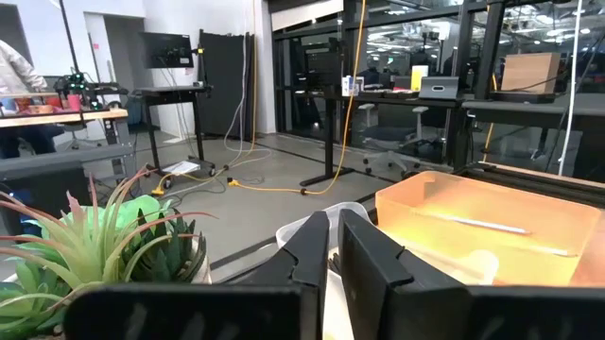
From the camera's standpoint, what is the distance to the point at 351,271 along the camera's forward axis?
8.6 cm

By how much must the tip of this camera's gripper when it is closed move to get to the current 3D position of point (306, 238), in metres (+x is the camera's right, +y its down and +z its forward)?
(-0.010, -0.002, -0.029)

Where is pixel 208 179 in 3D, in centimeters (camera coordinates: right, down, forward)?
(-103.2, 7.5, 325.8)

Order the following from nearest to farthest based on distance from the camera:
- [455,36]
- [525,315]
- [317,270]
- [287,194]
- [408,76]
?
[525,315]
[317,270]
[408,76]
[287,194]
[455,36]

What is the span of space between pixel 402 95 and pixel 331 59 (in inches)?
25.71

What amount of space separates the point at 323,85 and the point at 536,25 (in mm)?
1746

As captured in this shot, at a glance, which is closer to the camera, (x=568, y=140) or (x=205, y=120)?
(x=568, y=140)

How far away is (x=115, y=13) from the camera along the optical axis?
4.001 metres

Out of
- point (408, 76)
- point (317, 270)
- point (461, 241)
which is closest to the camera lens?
point (317, 270)

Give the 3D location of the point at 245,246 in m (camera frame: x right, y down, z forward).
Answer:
(-0.393, 0.485, 2.000)

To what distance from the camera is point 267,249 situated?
1961mm

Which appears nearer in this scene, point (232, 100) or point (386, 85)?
point (386, 85)

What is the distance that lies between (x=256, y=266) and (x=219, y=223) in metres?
2.021

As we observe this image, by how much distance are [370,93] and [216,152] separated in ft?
9.028

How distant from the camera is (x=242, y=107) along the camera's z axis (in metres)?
4.418

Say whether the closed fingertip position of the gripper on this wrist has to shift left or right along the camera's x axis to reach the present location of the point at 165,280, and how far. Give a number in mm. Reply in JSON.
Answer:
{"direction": "left", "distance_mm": 95}

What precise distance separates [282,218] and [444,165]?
213.9 cm

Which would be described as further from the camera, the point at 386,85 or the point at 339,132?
the point at 339,132

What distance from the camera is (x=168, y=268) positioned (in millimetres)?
192

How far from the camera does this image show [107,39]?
3965 millimetres

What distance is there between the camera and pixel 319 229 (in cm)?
8.7

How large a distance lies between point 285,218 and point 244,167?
4.730 feet

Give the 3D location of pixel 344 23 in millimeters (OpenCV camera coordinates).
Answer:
(440, -1683, 3420)

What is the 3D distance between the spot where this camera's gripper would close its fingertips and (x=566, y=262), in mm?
359

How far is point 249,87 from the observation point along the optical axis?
173.90 inches

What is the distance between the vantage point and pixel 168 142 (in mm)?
4476

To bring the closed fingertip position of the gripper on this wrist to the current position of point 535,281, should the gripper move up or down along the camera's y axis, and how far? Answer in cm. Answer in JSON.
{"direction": "down", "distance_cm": 10.6}
